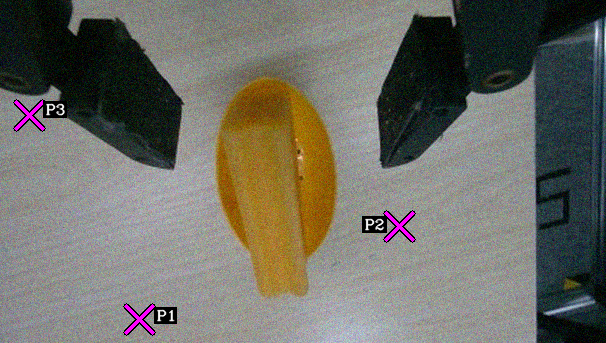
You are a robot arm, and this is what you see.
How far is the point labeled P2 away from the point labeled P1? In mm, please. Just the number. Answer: 257
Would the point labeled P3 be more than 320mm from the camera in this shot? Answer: no
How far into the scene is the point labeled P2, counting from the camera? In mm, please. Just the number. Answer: 272
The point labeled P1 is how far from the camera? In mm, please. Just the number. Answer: 291
